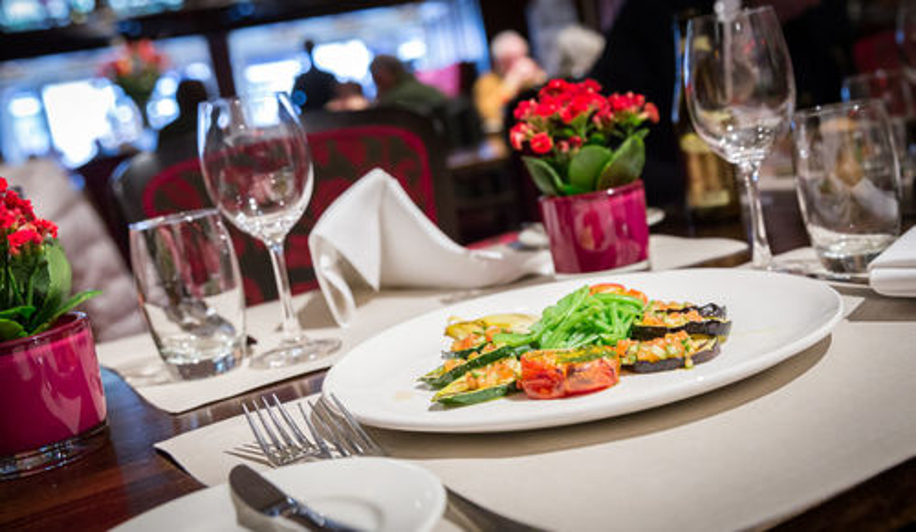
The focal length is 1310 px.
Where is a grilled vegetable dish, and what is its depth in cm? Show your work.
Pixel: (574, 345)
Endpoints: (420, 378), (728, 320)
Size in pixels = sqrt((728 - 420)**2 + (378 - 320)**2) = 313 px
Physical size ~ 17.8 cm
Distance = focal length * physical size / size in pixels = 1310 * 17.8 / 313 = 74.5 cm
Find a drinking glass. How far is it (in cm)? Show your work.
Pixel: (262, 193)
Endpoints: (240, 98), (299, 362)
Size in pixels = sqrt((299 - 240)**2 + (362 - 98)**2) = 271 px
Physical size ~ 19.5 cm
Distance = focal length * physical size / size in pixels = 1310 * 19.5 / 271 = 94.3 cm
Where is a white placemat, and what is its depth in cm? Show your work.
Pixel: (323, 323)
Endpoints: (125, 378), (746, 246)
Size in pixels = sqrt((746 - 125)**2 + (378 - 246)**2) = 635 px
Physical size ~ 50.2 cm
Distance = focal length * physical size / size in pixels = 1310 * 50.2 / 635 = 103.6 cm
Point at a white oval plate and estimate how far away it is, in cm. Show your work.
Pixel: (742, 356)
Endpoints: (325, 389), (841, 309)
Size in pixels = sqrt((841 - 325)**2 + (389 - 309)**2) = 522 px
Physical size ~ 30.6 cm
Distance = focal length * physical size / size in pixels = 1310 * 30.6 / 522 = 76.8 cm
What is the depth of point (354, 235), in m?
1.040
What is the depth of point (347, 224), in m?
1.035
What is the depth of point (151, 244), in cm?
93.2
